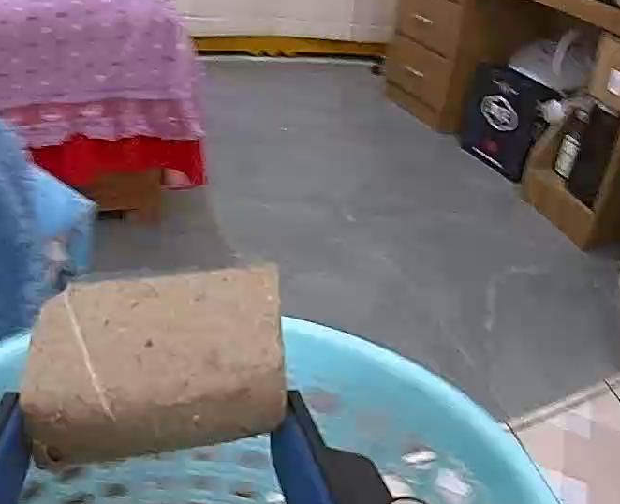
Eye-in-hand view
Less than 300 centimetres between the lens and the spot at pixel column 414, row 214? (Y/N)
Y
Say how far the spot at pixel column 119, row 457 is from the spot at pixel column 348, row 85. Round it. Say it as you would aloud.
two hundred thirty centimetres
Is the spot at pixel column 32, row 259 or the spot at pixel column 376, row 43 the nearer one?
the spot at pixel column 32, row 259
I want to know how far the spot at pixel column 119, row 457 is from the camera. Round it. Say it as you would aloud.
eleven centimetres
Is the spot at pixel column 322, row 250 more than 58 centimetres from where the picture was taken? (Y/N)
Y
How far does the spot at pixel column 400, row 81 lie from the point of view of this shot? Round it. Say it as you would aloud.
two hundred fifteen centimetres
